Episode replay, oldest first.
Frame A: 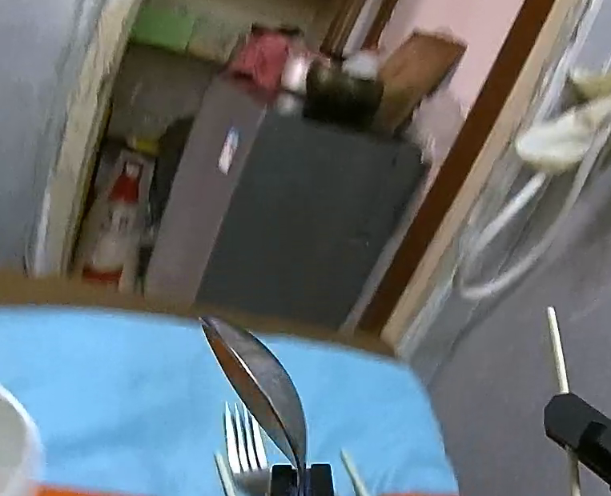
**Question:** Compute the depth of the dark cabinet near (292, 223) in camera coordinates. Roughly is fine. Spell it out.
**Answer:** one hundred twenty-three centimetres

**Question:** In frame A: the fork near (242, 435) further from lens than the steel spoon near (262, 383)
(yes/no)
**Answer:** yes

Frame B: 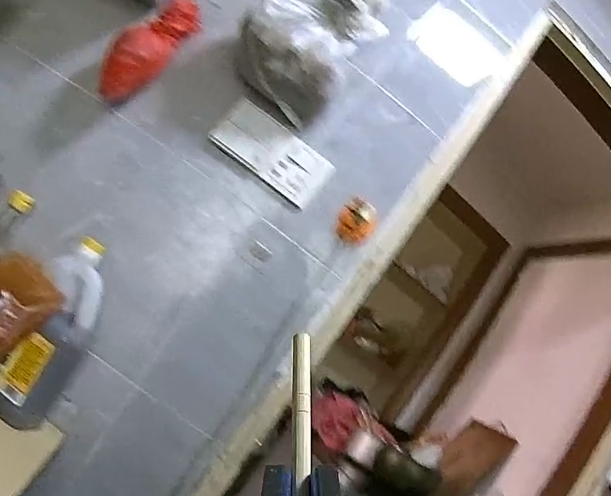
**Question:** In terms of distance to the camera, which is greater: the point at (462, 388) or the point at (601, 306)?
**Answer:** the point at (462, 388)

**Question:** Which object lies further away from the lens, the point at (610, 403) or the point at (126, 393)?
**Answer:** the point at (610, 403)

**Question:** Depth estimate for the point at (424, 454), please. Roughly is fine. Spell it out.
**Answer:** one hundred thirty centimetres

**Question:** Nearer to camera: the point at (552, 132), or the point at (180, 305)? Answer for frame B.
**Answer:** the point at (180, 305)

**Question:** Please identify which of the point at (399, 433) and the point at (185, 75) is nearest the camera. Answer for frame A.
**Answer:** the point at (399, 433)

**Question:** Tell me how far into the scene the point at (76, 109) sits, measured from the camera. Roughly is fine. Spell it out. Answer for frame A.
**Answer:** sixty-two centimetres

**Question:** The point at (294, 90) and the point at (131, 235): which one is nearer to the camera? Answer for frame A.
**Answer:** the point at (294, 90)

